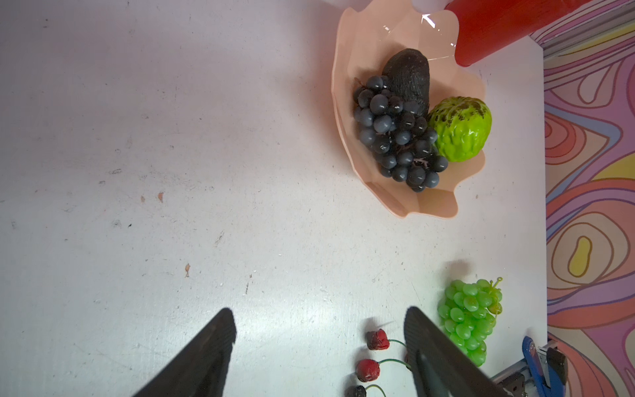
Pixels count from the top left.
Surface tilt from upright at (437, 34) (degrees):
40°
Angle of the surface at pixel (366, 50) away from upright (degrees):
51°
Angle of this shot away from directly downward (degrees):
27°
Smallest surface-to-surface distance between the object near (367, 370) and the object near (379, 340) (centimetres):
1.3 cm
